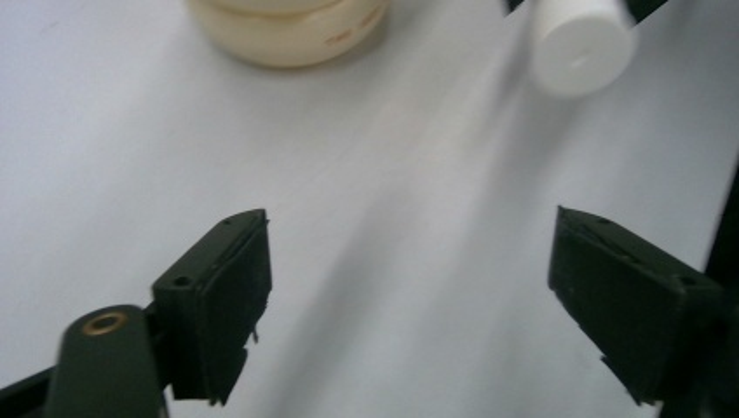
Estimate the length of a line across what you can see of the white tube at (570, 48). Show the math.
True size ≈ 2.9 cm
Edges: (532, 48), (633, 48)
Apparent size = 633 − 532 = 101 px
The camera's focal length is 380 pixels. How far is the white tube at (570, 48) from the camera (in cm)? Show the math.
Distance from the camera = focal length × true size / apparent size = 380 × 2.9 / 101 = 10.9 cm
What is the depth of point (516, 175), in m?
0.176
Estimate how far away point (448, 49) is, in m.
0.196
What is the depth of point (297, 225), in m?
0.167
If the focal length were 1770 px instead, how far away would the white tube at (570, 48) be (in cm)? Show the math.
Distance from the camera = focal length × true size / apparent size = 1770 × 2.9 / 101 = 50.8 cm
